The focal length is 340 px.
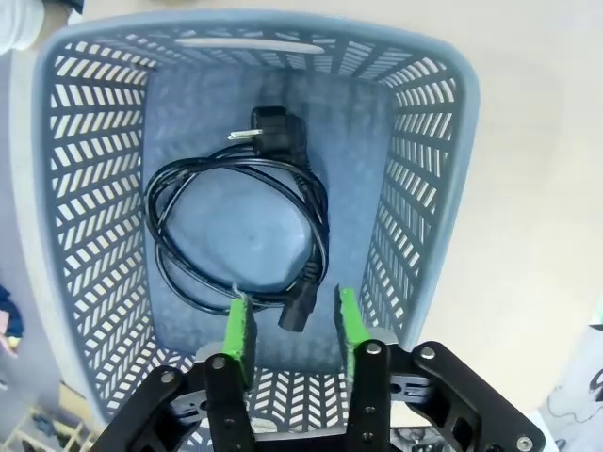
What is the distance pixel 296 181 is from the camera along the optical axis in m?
0.260

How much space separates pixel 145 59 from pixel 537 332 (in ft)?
1.529

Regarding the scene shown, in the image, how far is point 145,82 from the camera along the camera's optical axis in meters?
0.238

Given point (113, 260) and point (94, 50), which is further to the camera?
point (113, 260)

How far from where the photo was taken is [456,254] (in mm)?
290

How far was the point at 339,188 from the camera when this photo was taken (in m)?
0.271

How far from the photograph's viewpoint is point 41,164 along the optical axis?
0.149m

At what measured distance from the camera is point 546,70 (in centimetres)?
22.2

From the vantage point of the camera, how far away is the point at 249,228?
28.7cm

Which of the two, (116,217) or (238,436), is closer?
(238,436)

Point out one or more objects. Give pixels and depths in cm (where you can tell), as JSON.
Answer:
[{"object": "coiled black power cord", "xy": [320, 231]}, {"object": "grey lattice basket", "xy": [415, 188], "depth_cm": 18.9}]

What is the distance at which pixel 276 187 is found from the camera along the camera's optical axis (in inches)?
10.12

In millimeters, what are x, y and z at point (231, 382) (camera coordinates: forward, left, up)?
(92, 21, -44)

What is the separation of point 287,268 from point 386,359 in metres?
0.205

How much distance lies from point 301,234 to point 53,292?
19.8 centimetres

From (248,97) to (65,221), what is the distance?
0.525 feet

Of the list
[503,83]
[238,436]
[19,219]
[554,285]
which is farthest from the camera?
[19,219]

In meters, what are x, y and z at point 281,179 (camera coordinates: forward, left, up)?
(0.269, 0.018, 0.041)
